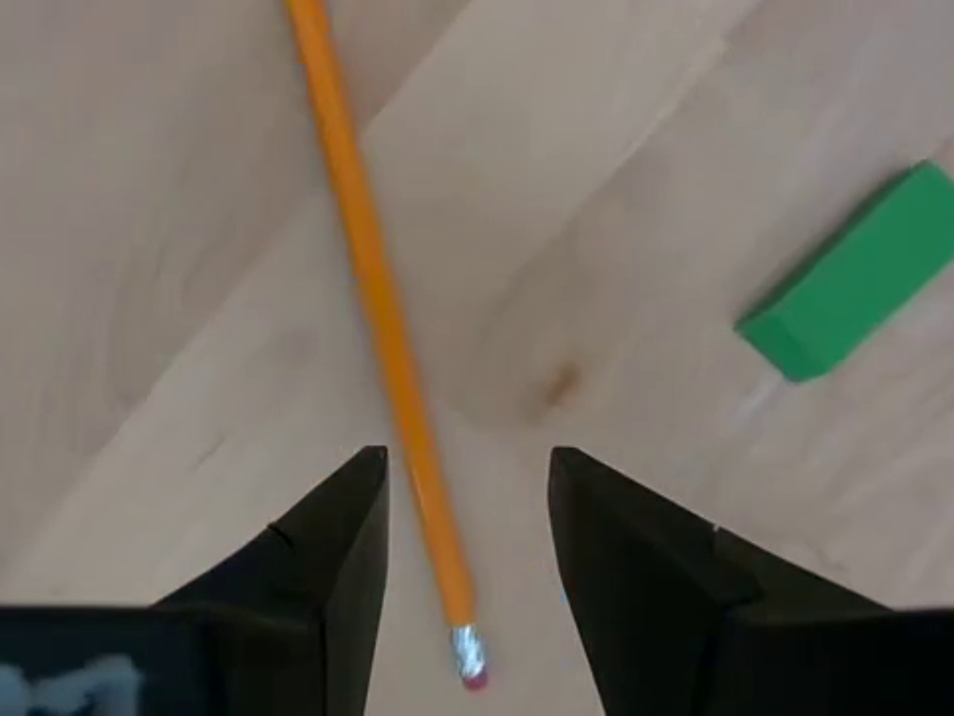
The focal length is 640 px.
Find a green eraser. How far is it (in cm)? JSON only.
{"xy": [863, 273], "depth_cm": 13.7}
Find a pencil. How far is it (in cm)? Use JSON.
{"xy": [370, 317], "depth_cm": 15.0}
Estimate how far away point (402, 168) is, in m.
0.145
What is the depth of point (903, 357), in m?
0.147
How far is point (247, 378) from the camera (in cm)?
15.9
